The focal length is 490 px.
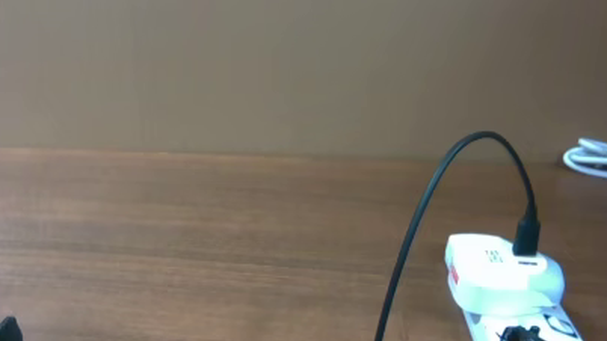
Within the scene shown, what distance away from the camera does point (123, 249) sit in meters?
0.440

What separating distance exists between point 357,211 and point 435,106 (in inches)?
7.75

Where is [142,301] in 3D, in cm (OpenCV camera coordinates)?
(-12.8, 10.4, 37.9)

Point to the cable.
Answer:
[396, 281]

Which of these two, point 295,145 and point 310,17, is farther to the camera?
point 295,145

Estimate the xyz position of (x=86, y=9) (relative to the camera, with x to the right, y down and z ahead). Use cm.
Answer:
(-26.5, -19.7, 57.5)

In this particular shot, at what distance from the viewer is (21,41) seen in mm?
591

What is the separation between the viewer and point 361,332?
0.361m

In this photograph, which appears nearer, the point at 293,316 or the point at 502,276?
the point at 502,276

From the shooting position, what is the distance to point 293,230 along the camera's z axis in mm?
486

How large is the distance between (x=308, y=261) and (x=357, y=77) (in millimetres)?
269

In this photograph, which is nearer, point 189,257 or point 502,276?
point 502,276

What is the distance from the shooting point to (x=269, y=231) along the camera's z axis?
0.481 metres

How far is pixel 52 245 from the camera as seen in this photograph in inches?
17.45

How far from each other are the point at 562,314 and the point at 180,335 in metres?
0.269

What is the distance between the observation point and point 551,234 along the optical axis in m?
0.499

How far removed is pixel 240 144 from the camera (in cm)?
65.1

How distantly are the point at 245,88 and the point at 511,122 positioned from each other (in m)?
0.337
